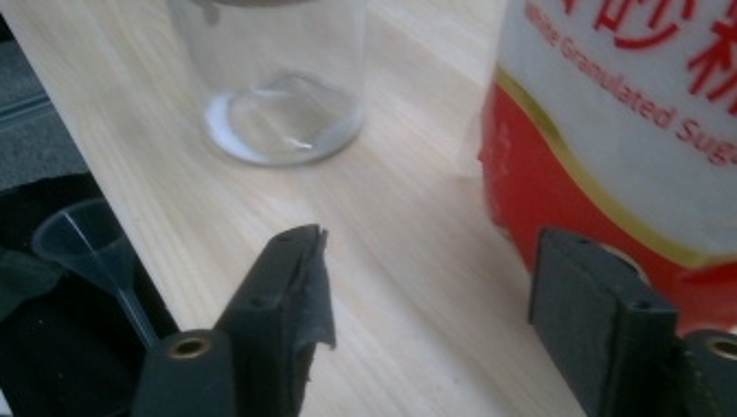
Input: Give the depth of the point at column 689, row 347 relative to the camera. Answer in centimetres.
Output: 6 centimetres.
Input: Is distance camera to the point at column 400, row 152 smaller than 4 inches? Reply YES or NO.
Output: NO.
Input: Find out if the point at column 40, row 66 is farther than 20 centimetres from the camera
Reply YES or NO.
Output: YES.
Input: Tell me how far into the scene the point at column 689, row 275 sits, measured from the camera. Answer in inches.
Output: 5 inches.
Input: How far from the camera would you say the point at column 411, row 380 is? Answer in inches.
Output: 6 inches.
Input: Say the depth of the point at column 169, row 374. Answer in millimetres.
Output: 62 millimetres.
